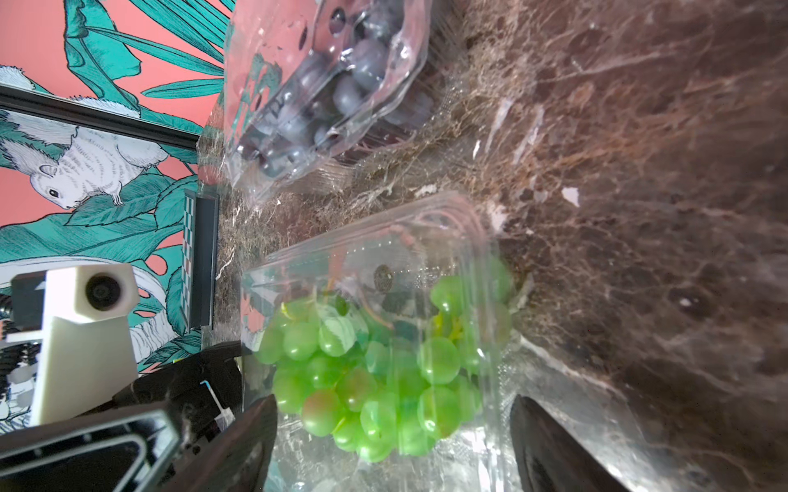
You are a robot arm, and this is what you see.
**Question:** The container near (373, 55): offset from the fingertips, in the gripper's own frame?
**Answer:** left by 0.7 centimetres, up by 10.2 centimetres, forward by 5.2 centimetres

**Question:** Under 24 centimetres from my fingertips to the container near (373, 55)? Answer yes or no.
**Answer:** yes

